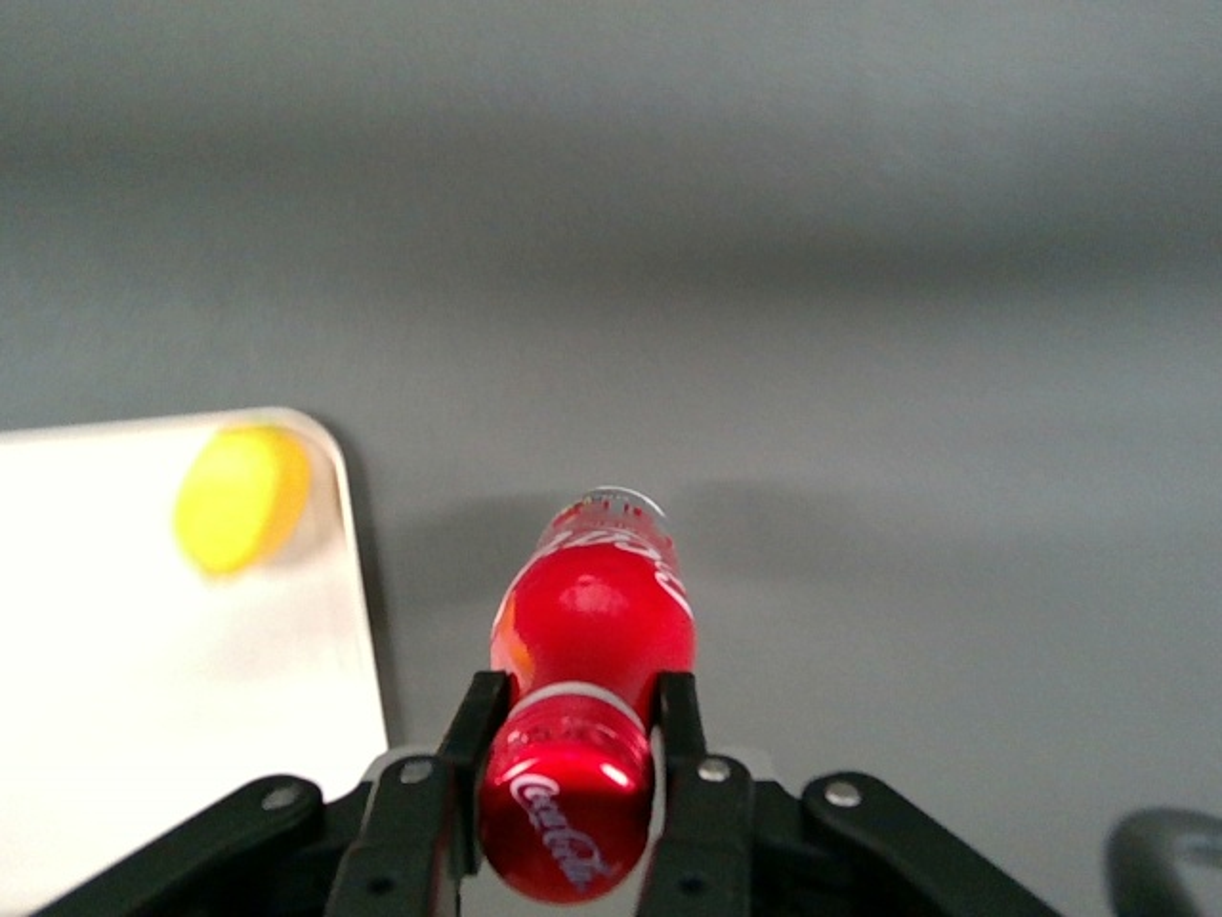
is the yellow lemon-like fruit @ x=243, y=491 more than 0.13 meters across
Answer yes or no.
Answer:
no
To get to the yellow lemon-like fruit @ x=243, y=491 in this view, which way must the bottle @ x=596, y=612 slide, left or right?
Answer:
left
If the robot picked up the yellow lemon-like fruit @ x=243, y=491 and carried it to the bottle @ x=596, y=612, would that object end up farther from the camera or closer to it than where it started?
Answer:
closer
